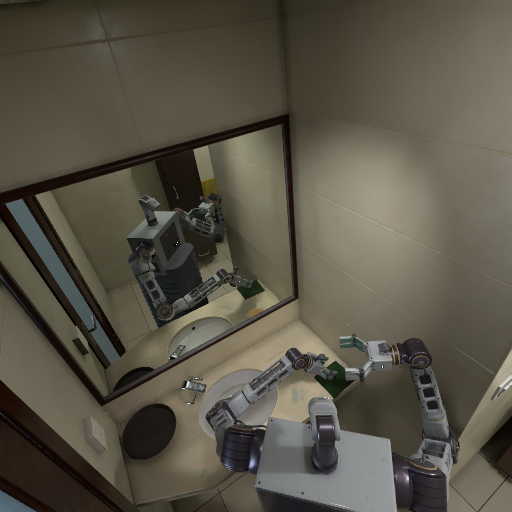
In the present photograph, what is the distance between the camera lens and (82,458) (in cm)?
93.8

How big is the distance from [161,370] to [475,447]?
5.852 ft

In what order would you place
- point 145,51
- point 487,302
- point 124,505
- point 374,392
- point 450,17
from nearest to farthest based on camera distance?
point 450,17 < point 487,302 < point 145,51 < point 124,505 < point 374,392

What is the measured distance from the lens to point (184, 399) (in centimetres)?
155.8

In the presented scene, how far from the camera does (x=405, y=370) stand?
4.037 ft

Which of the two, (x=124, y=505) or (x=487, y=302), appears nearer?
(x=487, y=302)

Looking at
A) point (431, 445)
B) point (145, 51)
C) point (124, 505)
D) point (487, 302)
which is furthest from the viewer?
point (124, 505)

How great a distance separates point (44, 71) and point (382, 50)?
87.9 centimetres

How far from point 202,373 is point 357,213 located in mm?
1184

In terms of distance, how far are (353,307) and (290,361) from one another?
36.7cm

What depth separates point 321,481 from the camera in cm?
78.2

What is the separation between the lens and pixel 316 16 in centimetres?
93.1

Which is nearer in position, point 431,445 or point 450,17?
point 450,17

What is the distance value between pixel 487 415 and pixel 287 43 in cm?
165.5

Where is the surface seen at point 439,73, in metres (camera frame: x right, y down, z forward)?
(0.418, -0.416, 0.704)

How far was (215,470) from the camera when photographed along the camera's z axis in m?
1.316

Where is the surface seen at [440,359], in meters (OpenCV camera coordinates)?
(0.625, 0.350, 1.047)

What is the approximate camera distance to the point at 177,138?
3.465ft

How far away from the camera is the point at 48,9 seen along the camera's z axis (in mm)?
758

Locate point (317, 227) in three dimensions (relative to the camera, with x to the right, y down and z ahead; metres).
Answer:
(0.271, -0.126, 1.364)

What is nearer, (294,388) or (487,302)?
(487,302)

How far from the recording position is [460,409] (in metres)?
1.058

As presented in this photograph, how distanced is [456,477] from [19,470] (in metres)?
2.302
